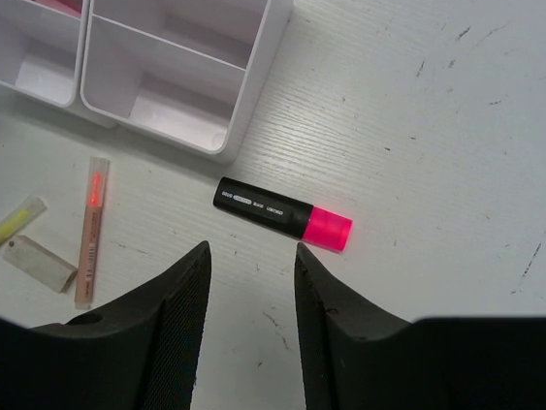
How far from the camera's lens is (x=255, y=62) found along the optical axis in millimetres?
216

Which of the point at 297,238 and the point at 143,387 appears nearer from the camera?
the point at 143,387

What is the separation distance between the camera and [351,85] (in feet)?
0.984

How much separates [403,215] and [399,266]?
4.0 centimetres

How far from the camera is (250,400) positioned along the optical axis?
0.297 m

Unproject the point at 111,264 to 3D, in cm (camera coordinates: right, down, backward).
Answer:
(-12.9, 4.7, -29.8)

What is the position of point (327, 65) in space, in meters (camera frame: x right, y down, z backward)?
(0.043, -0.110, -0.300)

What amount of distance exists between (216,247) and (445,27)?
0.251 metres

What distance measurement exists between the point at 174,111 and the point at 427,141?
20.0 cm

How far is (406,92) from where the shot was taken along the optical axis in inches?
11.81

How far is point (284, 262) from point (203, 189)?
0.281 feet

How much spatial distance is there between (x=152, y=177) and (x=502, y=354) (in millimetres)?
293

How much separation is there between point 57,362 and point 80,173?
0.287 meters

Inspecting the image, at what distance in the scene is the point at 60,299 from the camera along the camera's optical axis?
29.8 cm

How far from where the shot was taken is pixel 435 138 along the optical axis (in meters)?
0.299

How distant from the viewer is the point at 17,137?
0.983 feet

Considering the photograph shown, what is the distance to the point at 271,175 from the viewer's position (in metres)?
0.299

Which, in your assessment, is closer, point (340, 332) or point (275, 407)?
point (340, 332)

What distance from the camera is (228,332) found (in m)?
0.298

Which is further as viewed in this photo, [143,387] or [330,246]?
[330,246]

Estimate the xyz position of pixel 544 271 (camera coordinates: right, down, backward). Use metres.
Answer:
(0.213, 0.053, -0.297)
